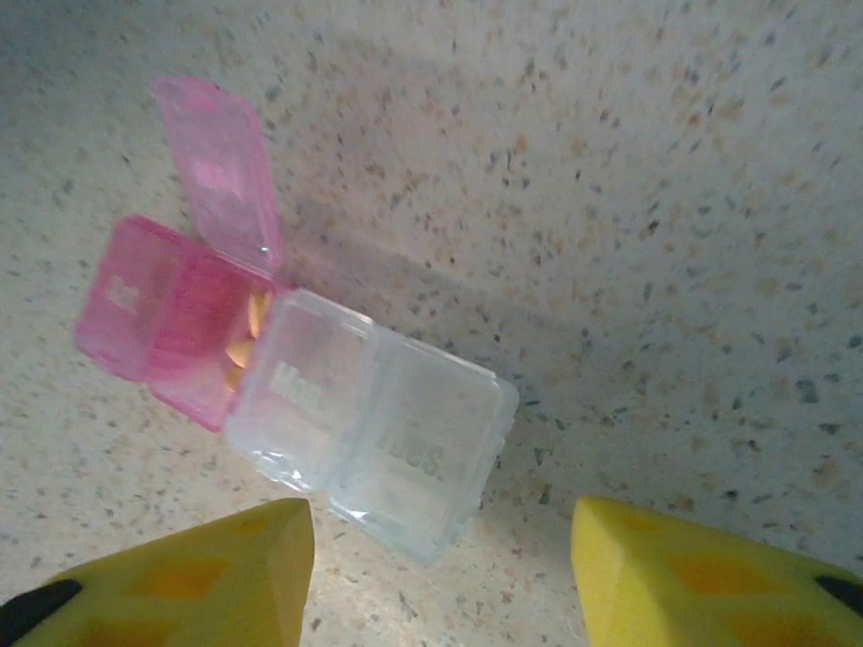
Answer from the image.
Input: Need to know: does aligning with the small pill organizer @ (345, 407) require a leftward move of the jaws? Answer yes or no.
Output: yes
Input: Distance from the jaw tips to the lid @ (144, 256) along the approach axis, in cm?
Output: 6.0 cm
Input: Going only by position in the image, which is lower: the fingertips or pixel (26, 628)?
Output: pixel (26, 628)
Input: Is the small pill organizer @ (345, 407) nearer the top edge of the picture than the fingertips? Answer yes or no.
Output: yes
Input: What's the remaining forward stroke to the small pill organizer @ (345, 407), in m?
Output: 0.024 m
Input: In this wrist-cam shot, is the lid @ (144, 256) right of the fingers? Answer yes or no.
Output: no
